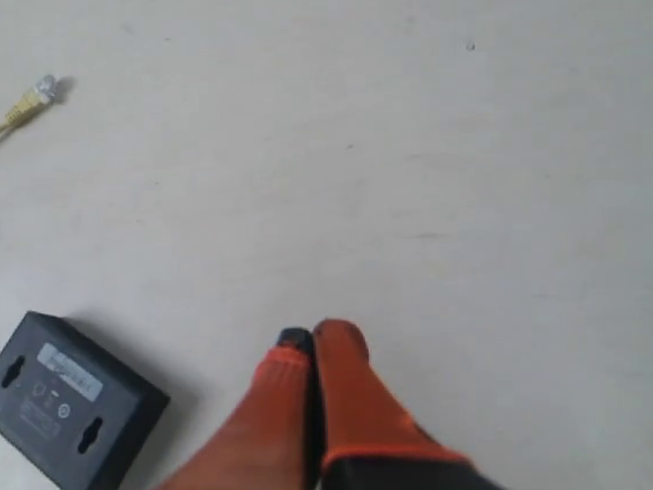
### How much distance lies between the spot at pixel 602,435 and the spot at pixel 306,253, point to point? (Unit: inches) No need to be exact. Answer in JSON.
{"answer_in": 6}

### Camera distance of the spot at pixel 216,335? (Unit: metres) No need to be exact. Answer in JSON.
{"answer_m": 0.28}

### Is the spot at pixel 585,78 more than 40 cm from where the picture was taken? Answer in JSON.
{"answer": false}

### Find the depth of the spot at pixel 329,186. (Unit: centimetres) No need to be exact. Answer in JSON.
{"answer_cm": 29}

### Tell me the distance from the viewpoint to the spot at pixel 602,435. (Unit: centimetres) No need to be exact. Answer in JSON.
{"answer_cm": 23}

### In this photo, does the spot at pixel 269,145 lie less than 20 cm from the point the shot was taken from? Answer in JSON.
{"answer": false}

